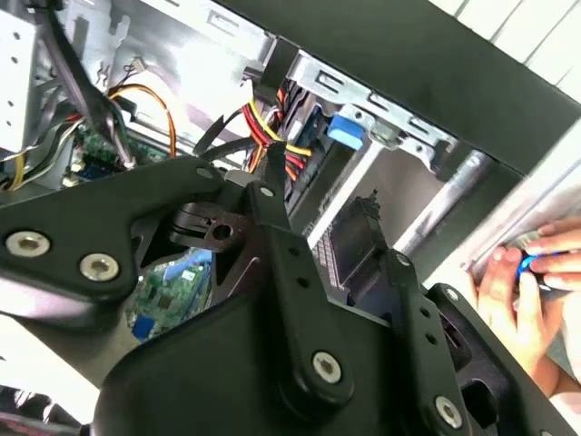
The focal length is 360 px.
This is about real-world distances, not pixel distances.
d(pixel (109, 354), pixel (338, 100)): 13 centimetres
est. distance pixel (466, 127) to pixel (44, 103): 25 centimetres
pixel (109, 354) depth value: 6 centimetres
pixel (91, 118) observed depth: 21 centimetres
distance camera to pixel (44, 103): 23 centimetres
